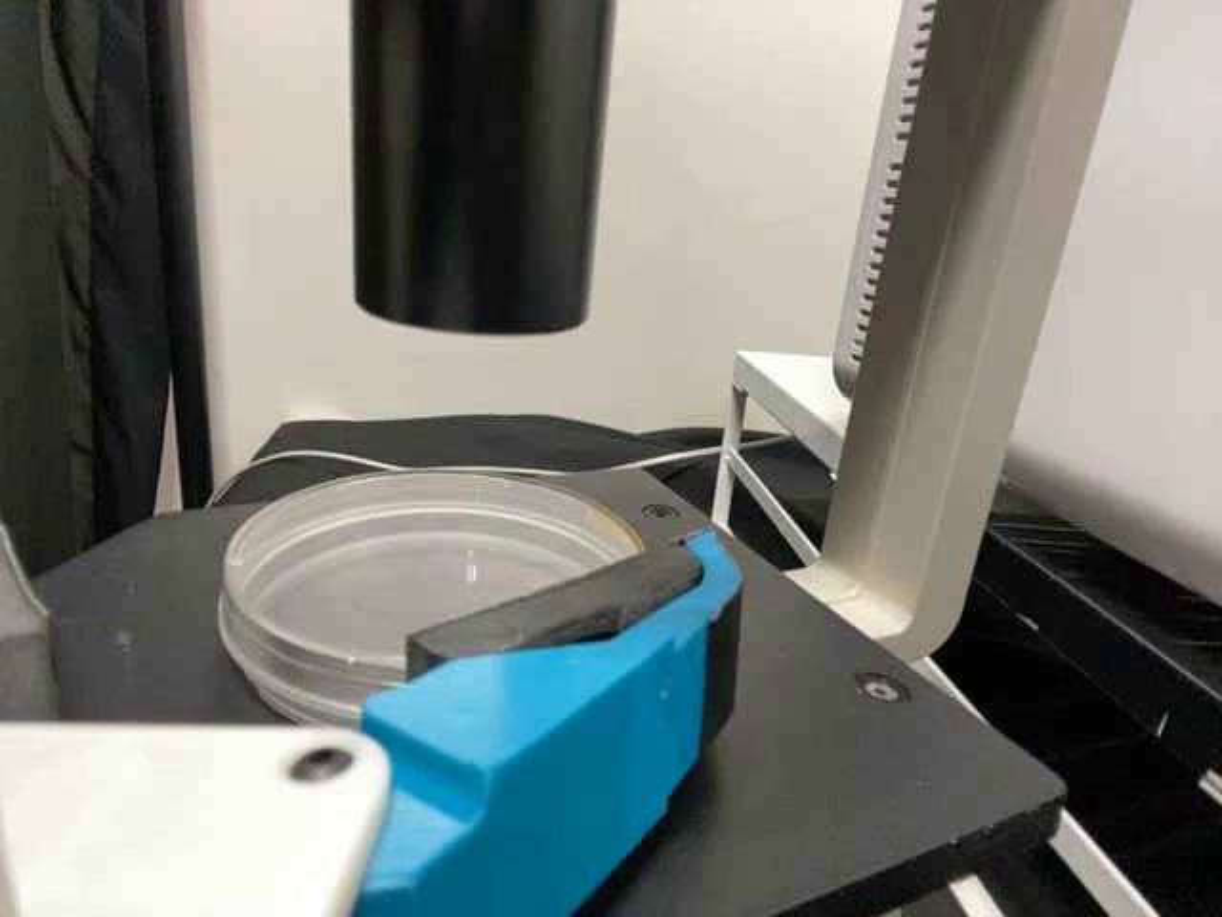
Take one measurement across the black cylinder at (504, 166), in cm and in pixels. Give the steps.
Real size ≈ 4.0 cm
Edges: (354, 166), (598, 166)
Size in the image = 598 - 354 = 244 px
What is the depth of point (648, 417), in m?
0.917
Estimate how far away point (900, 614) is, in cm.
23.3
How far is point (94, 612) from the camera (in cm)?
18.4
